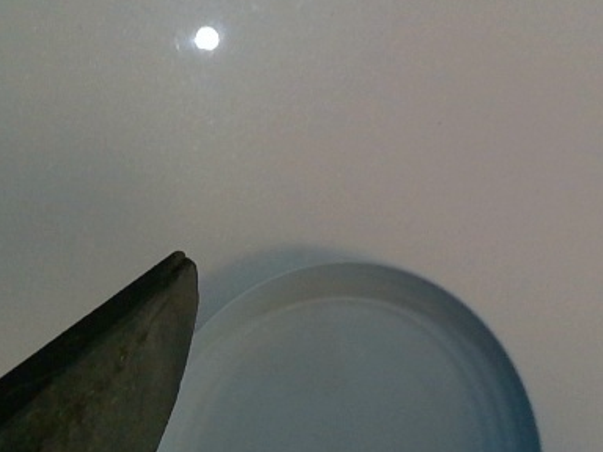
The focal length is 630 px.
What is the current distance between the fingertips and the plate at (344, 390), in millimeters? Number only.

239

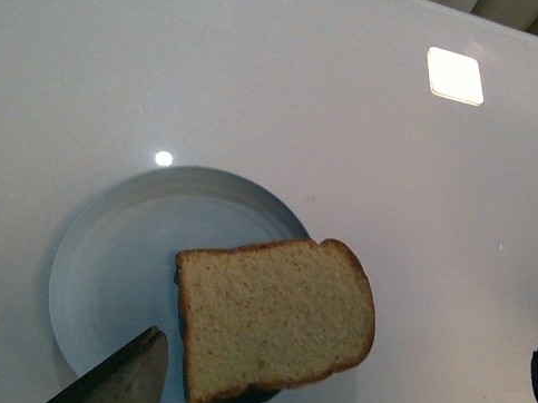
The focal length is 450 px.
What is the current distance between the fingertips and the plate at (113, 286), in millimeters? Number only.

267

